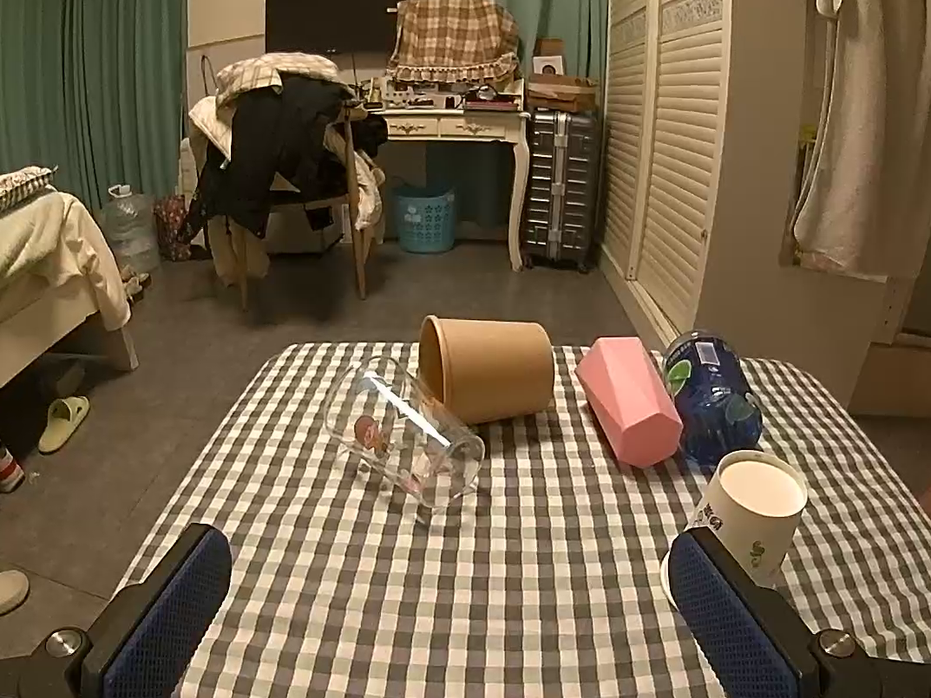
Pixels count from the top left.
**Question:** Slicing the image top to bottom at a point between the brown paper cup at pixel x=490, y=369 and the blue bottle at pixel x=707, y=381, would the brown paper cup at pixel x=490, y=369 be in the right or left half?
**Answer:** left

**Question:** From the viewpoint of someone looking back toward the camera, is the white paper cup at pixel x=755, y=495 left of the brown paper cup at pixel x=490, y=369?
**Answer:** yes

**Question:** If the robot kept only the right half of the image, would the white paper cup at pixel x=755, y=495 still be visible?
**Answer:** yes

